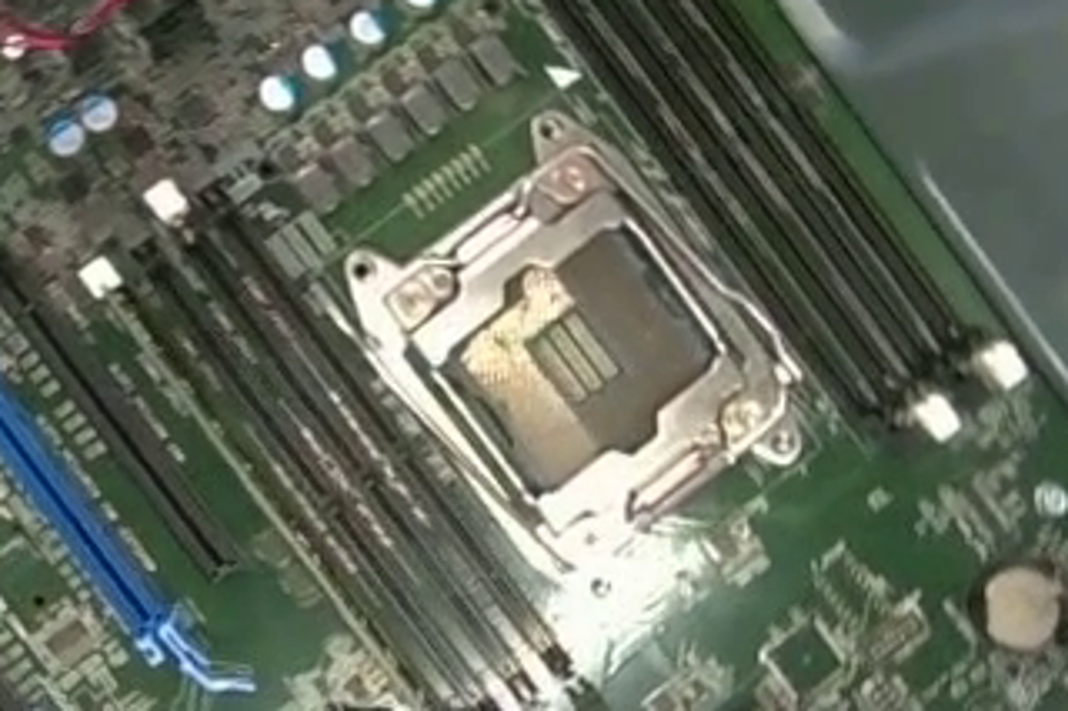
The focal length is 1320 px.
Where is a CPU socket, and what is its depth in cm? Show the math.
Position in the image: (562, 335)
Endpoints: (466, 224), (696, 484)
Size in the image = sqrt((696 - 466)^2 + (484 - 224)^2) = 347 px
True size: about 8.3 cm
Depth = focal length * true size / size in the image = 1320 * 8.3 / 347 = 31.6 cm
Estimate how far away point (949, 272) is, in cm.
32.5
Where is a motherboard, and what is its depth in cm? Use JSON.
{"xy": [428, 318], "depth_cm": 30.8}
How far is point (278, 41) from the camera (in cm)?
31.5
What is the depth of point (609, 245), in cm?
31.6
